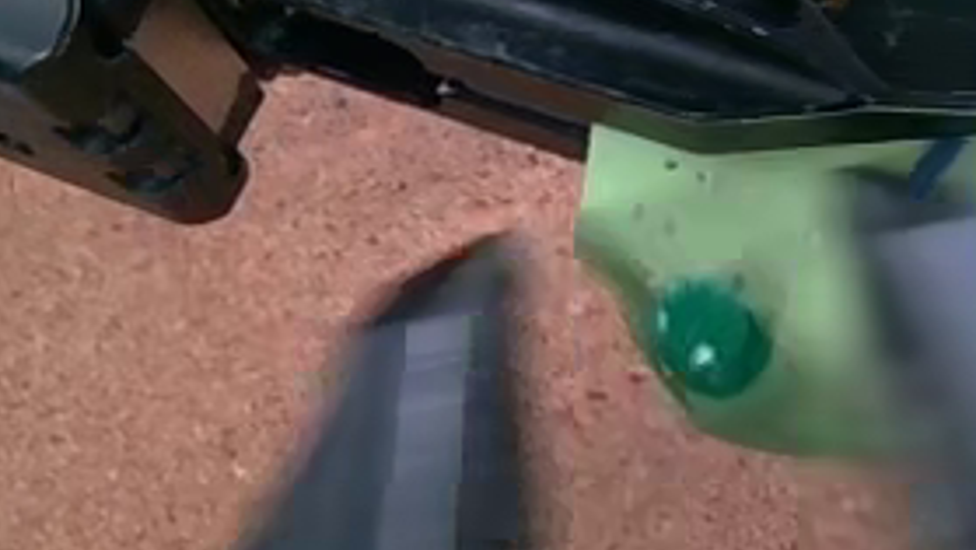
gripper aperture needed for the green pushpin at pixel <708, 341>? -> Around 1.0 cm.
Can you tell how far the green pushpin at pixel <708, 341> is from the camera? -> Around 12.0 cm.
